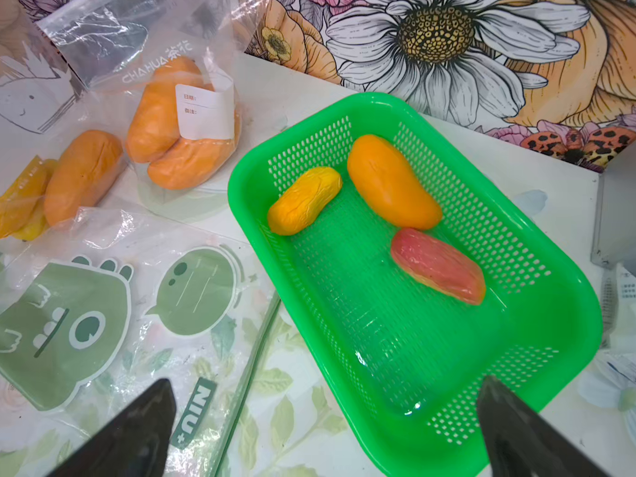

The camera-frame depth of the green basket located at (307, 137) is 41 cm.
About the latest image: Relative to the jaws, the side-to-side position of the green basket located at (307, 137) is 3 cm left.
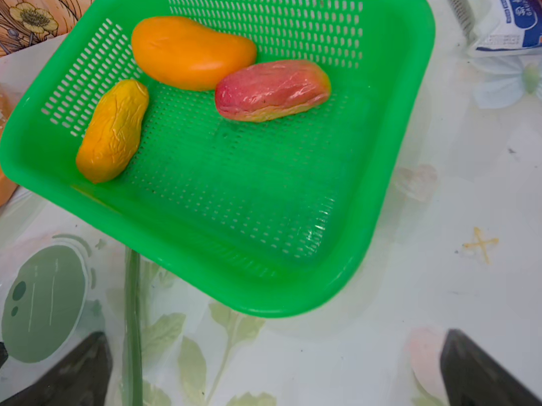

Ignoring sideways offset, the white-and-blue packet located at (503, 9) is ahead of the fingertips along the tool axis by 26 cm.
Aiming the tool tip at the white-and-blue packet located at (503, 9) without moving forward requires 20 cm right and 6 cm up.
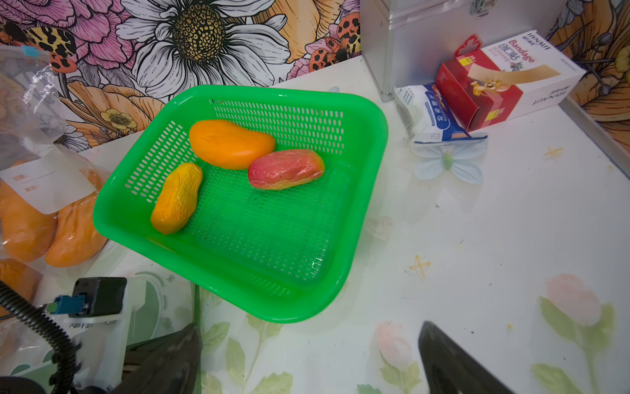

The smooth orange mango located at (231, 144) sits 35 cm from the camera.
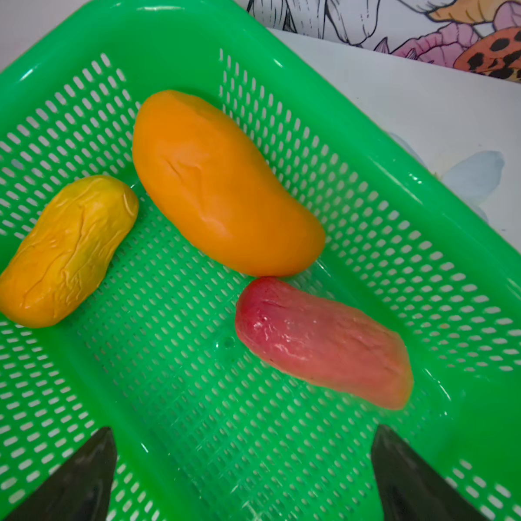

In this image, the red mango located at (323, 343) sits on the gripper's right.
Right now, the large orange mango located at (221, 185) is 13 cm from the gripper tips.
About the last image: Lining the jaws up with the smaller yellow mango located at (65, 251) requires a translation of 12 cm left and 1 cm up.
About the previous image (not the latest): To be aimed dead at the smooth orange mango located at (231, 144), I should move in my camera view up.
